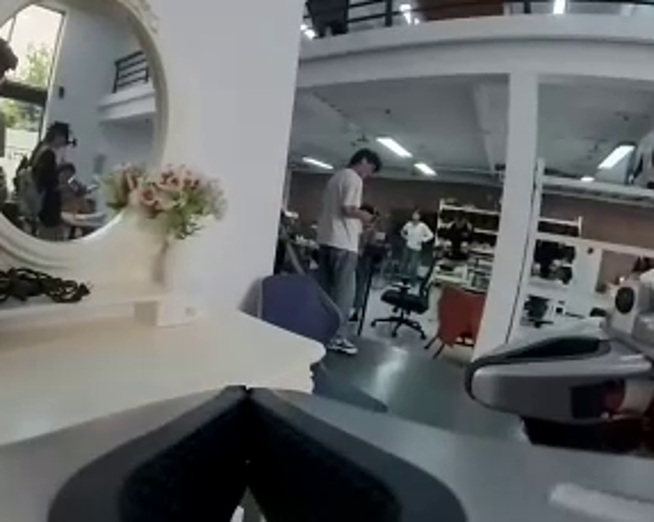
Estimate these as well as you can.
i need the depth for point (x=126, y=267)
[millimeters]
=> Approximately 745 mm
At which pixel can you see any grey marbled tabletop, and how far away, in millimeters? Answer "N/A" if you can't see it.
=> N/A
Point (x=7, y=90) and point (x=438, y=28): which one is nearer to the camera?
=> Point (x=7, y=90)
Give a pixel on any tabletop, and its distance along the optical axis in millimeters. Answer "N/A" if you can't see it.
=> (x=35, y=393), 388 mm
